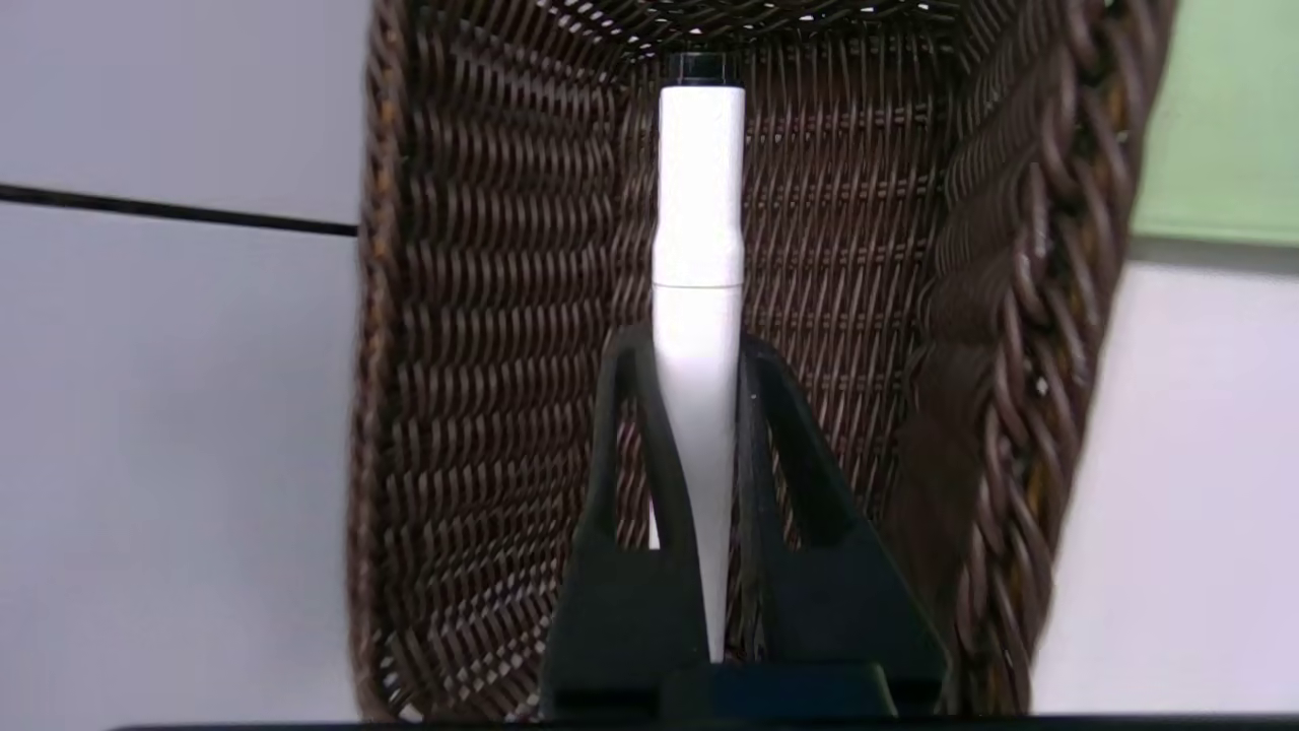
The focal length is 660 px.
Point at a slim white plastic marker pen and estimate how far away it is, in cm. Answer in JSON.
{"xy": [701, 100], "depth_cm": 10.7}
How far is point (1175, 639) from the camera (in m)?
0.187
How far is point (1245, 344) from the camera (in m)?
0.174
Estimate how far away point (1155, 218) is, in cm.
18.0
